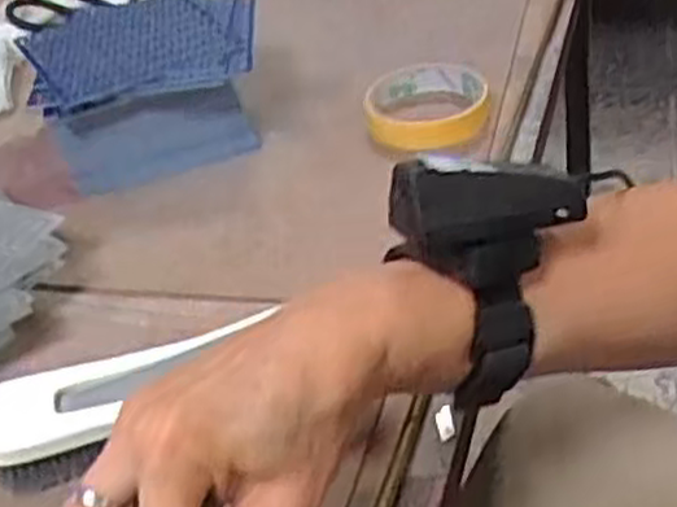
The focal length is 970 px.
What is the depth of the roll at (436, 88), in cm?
67.4
